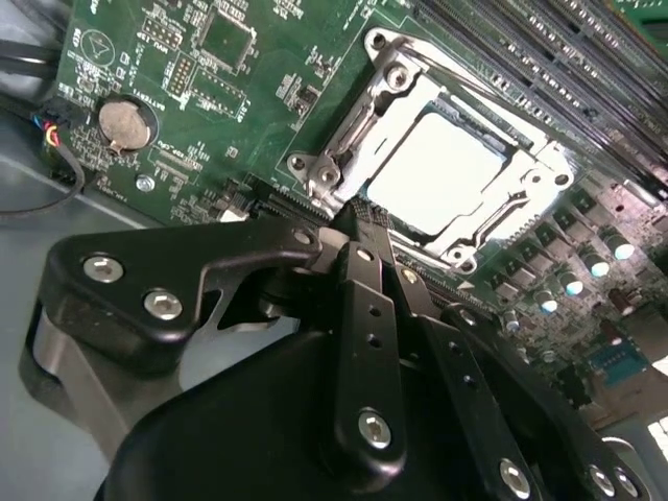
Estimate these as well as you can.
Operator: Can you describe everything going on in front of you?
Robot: I'm looking at a green circuit board with a metal-framed square socket area, long parallel slots and many small electronic parts. My black, jointed fingers with silver screws reach in from the bottom of the view. A grey surface and some dark cables are visible on the left.
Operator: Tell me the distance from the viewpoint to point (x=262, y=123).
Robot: Approx. 16.5 cm.
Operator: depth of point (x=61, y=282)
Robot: Approx. 6.5 cm.
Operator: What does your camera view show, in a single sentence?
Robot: It shows my black mechanical gripper reaching over a green computer motherboard with a brightly lit square in a metal socket frame.
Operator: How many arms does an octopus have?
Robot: An octopus has eight arms.
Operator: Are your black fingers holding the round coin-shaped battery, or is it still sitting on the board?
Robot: The round battery is still sitting on the board, away from my fingers.
